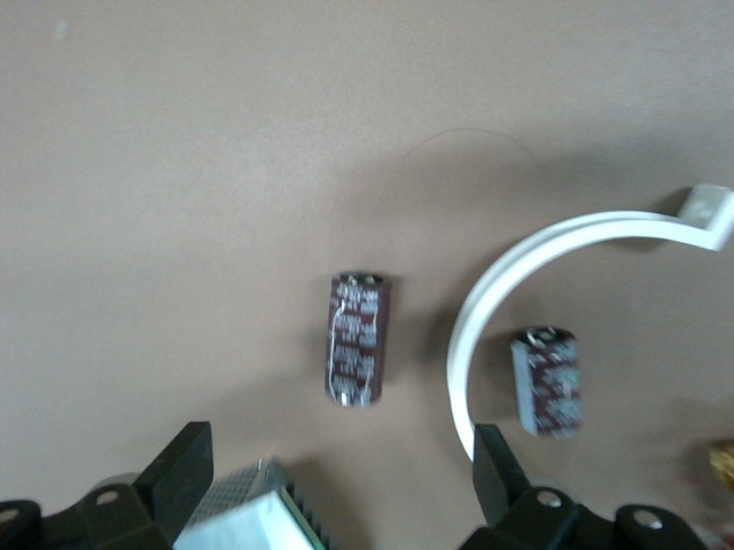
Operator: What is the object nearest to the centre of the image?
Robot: A dark brown cylindrical capacitor
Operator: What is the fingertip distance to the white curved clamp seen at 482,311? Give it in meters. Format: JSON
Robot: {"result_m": 0.089}
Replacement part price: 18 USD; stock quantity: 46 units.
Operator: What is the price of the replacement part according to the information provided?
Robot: 18 USD
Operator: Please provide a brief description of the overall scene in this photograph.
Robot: Several small items lie on a plain beige surface, viewed from above. They include two dark cylinders with pale printing, a white curved piece and a grey item with fins along one edge. The black fingers of a gripper reach in from the bottom of the view.
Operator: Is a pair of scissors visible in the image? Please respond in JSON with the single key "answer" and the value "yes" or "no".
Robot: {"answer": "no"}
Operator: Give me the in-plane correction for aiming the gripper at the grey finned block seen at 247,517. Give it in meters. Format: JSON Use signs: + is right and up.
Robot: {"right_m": -0.053, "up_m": -0.064}
